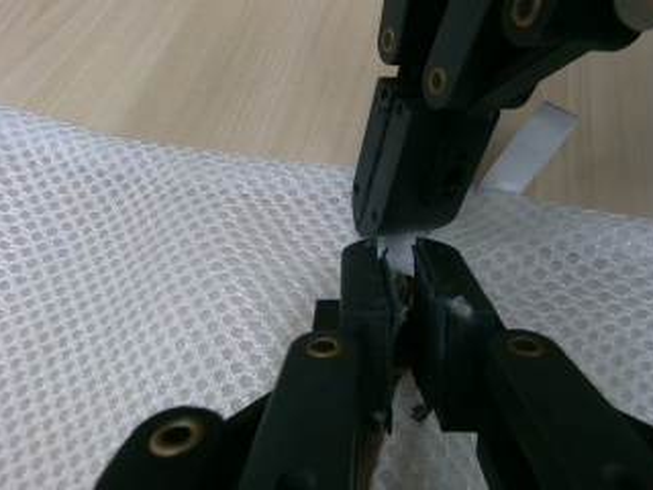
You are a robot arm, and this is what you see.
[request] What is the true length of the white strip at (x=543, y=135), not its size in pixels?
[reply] 1.1 inches
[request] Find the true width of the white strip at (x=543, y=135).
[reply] 0.4 inches
